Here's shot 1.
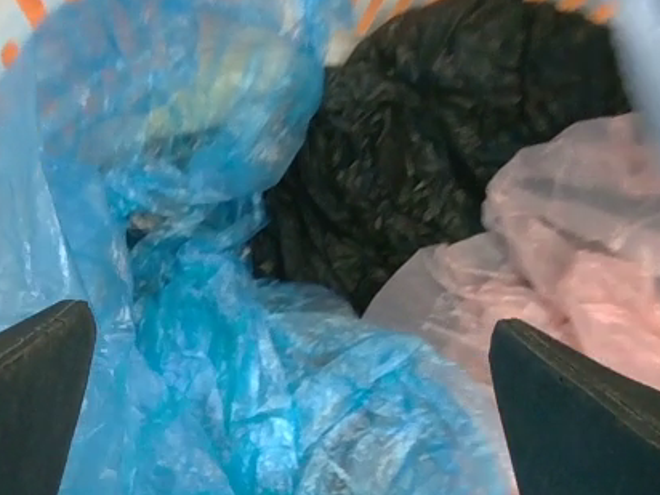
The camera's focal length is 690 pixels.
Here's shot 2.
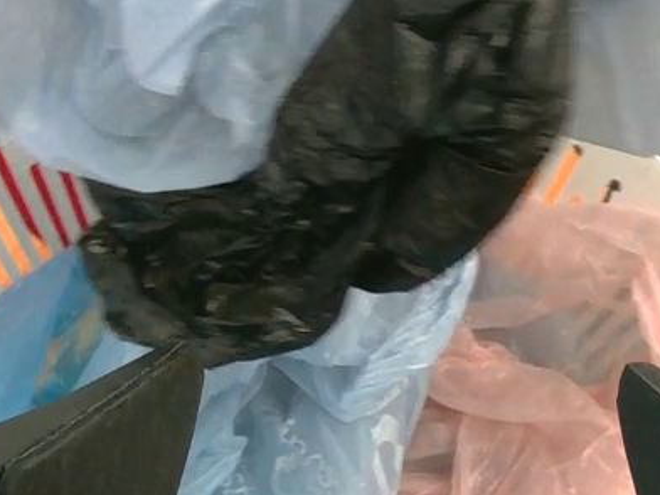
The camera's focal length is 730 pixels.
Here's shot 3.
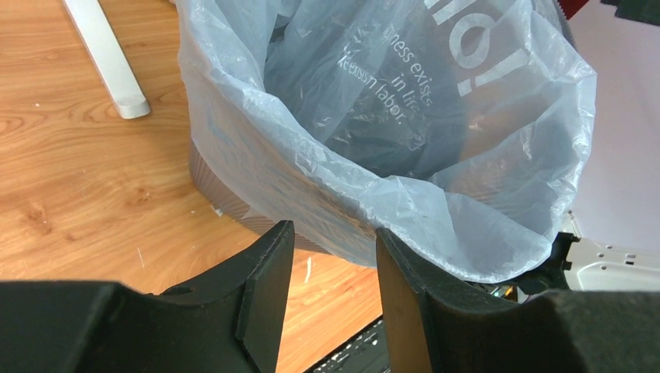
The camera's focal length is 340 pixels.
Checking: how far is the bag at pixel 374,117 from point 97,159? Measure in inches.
11.6
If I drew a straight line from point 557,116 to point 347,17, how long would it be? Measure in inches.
6.5
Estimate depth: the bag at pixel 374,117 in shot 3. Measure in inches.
11.0
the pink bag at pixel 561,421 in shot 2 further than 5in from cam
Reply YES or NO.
YES
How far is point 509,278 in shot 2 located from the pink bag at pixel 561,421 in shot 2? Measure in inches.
3.1
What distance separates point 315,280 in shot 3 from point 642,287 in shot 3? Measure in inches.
15.7
